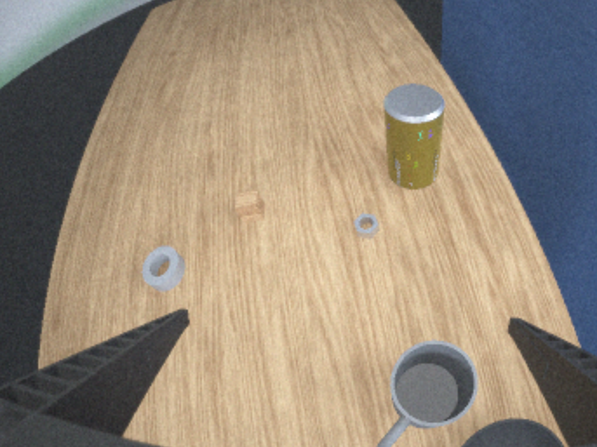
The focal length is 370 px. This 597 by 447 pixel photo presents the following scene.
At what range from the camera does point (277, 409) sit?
35.0 cm

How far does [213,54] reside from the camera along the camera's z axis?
77.2 cm

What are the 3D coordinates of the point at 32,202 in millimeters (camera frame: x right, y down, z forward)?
(-1810, -179, 2103)

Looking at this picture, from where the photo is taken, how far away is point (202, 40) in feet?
2.731

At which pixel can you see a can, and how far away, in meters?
(413,134), 0.371 meters

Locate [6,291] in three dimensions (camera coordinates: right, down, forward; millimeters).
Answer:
(-1764, 347, 1744)

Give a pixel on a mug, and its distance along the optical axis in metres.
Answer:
(430, 388), 0.320 metres

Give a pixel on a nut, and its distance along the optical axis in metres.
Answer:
(362,221), 0.439 metres

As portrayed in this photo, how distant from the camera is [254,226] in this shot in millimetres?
480

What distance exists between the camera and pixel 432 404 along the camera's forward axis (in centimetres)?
31.2

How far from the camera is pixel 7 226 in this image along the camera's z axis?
6.779 ft

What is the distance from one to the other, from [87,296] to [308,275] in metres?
0.339

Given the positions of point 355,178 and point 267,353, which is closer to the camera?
point 267,353

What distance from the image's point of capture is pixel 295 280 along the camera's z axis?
0.425 meters

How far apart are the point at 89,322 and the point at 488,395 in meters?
0.514

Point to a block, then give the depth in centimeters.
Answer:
[249,206], 45.8 centimeters

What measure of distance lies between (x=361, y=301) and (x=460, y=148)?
0.257 metres

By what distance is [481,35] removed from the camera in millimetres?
977

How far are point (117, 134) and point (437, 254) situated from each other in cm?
64.5
